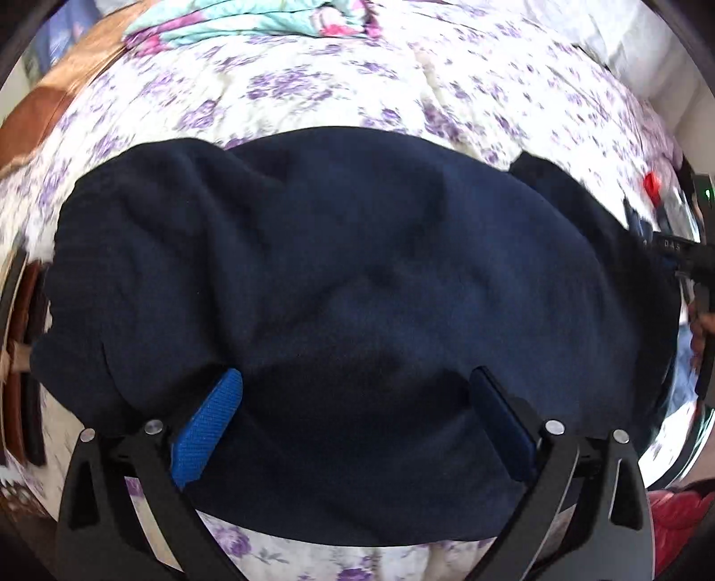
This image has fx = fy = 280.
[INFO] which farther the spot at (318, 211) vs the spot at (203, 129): the spot at (203, 129)
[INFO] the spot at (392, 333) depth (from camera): 101 millimetres
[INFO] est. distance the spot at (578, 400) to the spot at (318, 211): 162 millimetres
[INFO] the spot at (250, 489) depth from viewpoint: 84 millimetres
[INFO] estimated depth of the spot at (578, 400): 104 millimetres
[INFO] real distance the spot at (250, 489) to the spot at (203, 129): 223 millimetres
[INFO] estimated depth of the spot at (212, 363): 94 millimetres
